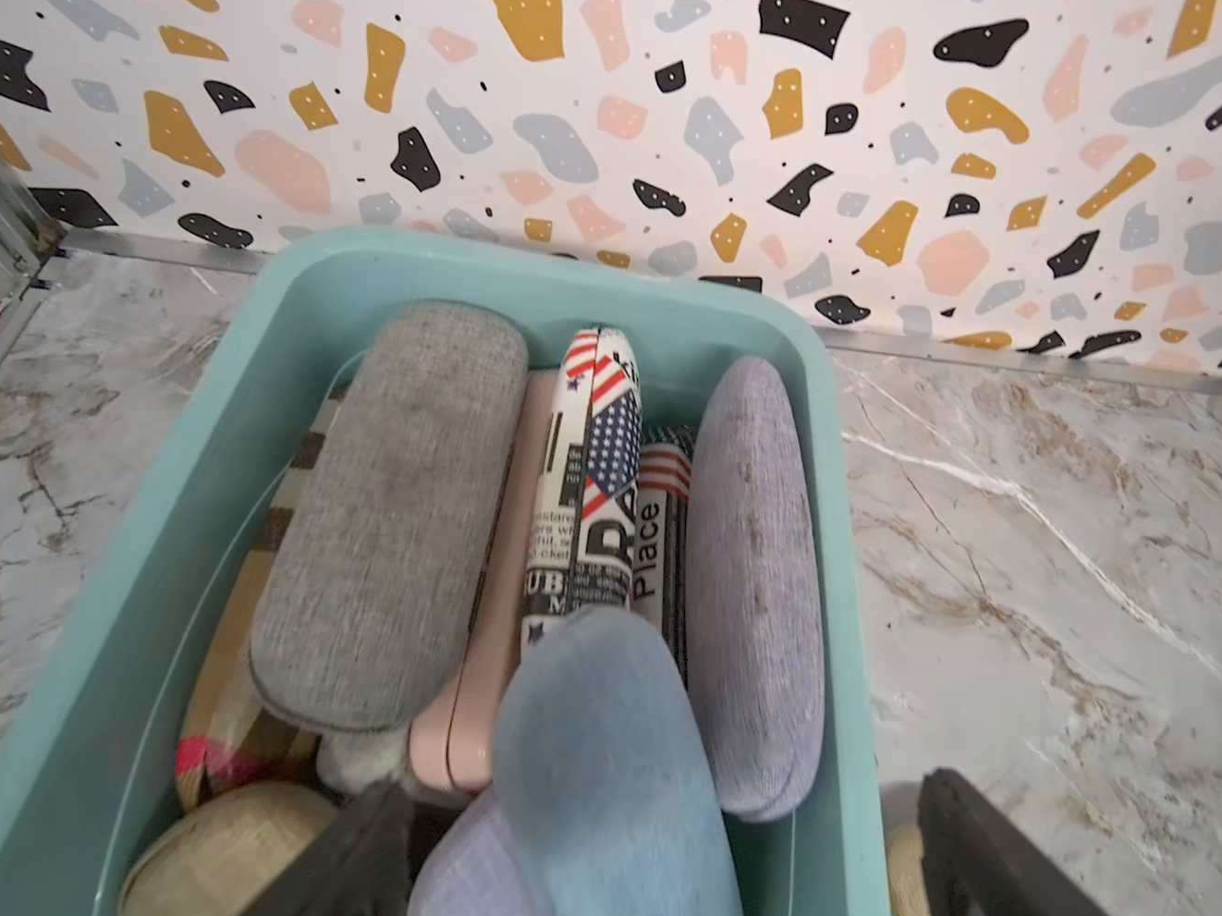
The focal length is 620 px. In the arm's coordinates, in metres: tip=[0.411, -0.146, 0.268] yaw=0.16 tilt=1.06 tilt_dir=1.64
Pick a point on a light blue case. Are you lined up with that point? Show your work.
Light blue case: pixel (611, 799)
Spot straight below the gripper: (611, 842)
Error right in the image ≈ -0.001 m
Error up in the image ≈ 0.008 m
Image right, in the arm's axes = (cos(yaw), sin(yaw)) = (cos(0.16), sin(0.16)) = (0.987, 0.159)
Image up, in the arm's axes = (-sin(yaw), cos(yaw)) = (-0.159, 0.987)
Move = error right · image right + error up · image up = -0.001 · (0.987, 0.159) + 0.008 · (-0.159, 0.987) = (-0.002, 0.008) m
Goal = tip + move = (0.411, -0.146) + (-0.002, 0.008) = (0.409, -0.138) m
Distance to move = √((-0.002)² + 0.008²) = 0.008 m
Lined up (within 0.02 m)? 0.008 < 0.02, so yes
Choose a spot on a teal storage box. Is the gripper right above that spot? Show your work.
Teal storage box: pixel (71, 741)
Spot straight below the gripper: (611, 842)
Error right in the image ≈ -0.139 m
Error up in the image ≈ 0.021 m
Image right, in the arm's axes = (cos(yaw), sin(yaw)) = (cos(0.16), sin(0.16)) = (0.987, 0.159)
Image up, in the arm's axes = (-sin(yaw), cos(yaw)) = (-0.159, 0.987)
Move = error right · image right + error up · image up = -0.139 · (0.987, 0.159) + 0.021 · (-0.159, 0.987) = (-0.141, -0.001) m
Goal = tip + move = (0.411, -0.146) + (-0.141, -0.001) = (0.270, -0.147) m
Distance to move = √((-0.141)² + (-0.001)²) = 0.141 m
Lined up (within 0.02 m)? 0.141 ≥ 0.02, so no
